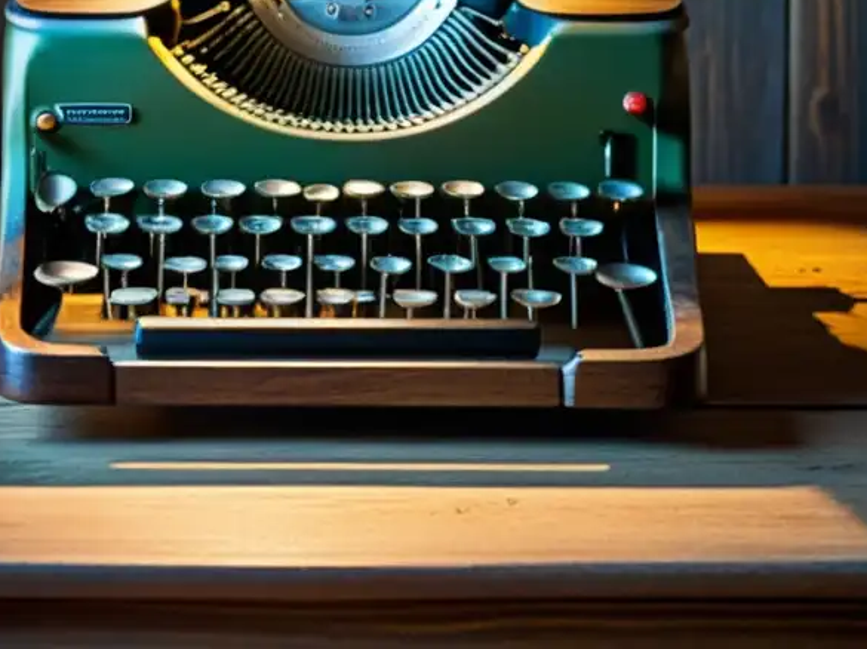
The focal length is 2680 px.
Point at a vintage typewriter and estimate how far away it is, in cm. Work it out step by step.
Pixel: (346, 131)
Endpoints: (5, 125), (685, 131)
Span in the image = sqrt((685 - 5)**2 + (131 - 125)**2) = 680 px
Physical span ~ 29.3 cm
Distance from the camera = focal length * physical span / span in the image = 2680 * 29.3 / 680 = 115.5 cm
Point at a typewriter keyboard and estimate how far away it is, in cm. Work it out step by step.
Pixel: (349, 257)
Endpoints: (30, 248), (654, 261)
Span in the image = sqrt((654 - 30)**2 + (261 - 248)**2) = 624 px
Physical span ~ 26.5 cm
Distance from the camera = focal length * physical span / span in the image = 2680 * 26.5 / 624 = 113.8 cm
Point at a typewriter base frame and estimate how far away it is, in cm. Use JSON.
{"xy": [363, 378], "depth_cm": 104.7}
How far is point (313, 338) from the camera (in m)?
1.058
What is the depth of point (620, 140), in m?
1.152
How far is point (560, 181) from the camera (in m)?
1.153
